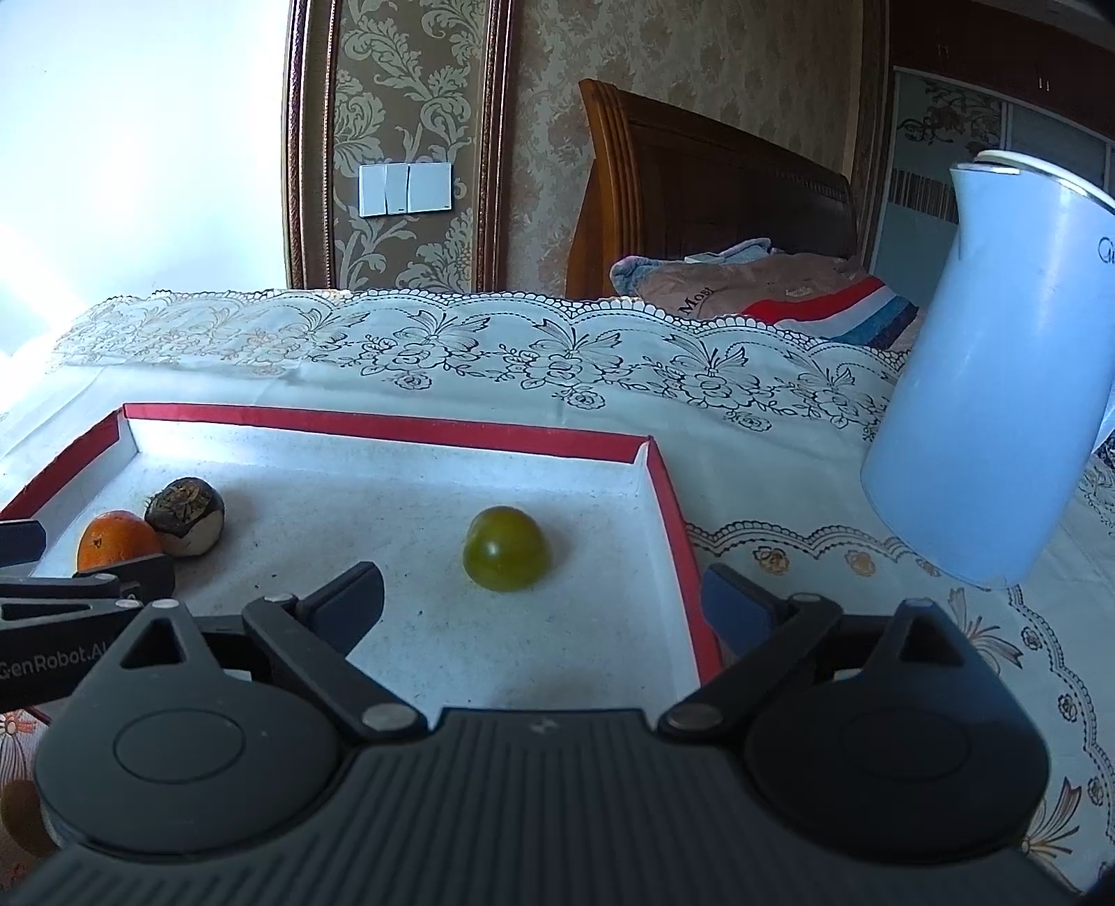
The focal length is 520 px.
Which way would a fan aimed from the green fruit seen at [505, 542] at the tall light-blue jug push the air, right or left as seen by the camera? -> right
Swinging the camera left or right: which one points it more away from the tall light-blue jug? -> left
